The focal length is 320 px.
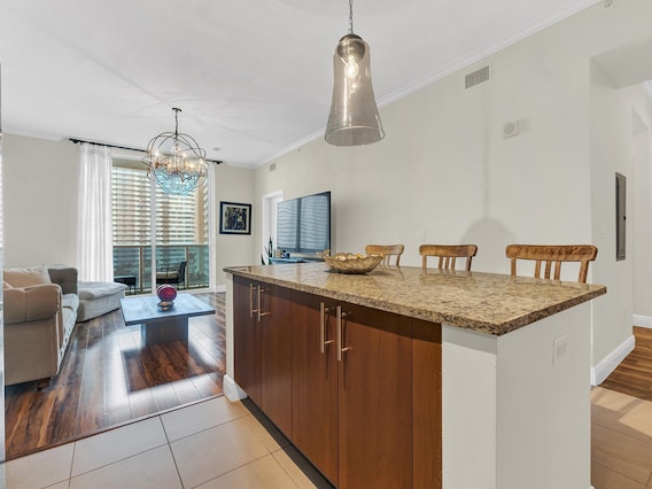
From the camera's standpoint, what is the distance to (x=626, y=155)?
8.93 feet

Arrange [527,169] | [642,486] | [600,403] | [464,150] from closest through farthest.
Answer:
1. [642,486]
2. [600,403]
3. [527,169]
4. [464,150]

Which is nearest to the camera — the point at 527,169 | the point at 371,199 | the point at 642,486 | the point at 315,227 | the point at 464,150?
the point at 642,486

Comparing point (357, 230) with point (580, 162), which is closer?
point (580, 162)

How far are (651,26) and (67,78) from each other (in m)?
4.83

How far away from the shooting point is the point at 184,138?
5218mm

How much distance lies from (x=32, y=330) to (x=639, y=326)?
596cm

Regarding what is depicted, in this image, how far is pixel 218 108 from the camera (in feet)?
13.1

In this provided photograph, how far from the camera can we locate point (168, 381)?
2538 millimetres

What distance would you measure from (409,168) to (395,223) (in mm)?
621

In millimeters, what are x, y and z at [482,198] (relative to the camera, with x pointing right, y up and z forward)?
(1367, 405, 2704)

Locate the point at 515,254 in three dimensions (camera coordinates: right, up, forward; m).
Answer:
(1.04, -0.05, 1.69)

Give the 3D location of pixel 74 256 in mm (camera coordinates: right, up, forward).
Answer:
(-4037, -192, 5312)

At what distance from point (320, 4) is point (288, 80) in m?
1.15

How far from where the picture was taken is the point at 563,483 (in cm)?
102

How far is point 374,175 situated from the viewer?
386 cm

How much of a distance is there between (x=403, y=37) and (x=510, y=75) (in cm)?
92

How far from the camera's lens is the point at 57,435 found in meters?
1.86

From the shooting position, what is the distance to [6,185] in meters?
4.93

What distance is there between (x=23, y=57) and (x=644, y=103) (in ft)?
20.3

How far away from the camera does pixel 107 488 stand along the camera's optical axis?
1.47 metres

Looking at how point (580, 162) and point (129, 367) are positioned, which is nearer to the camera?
point (580, 162)
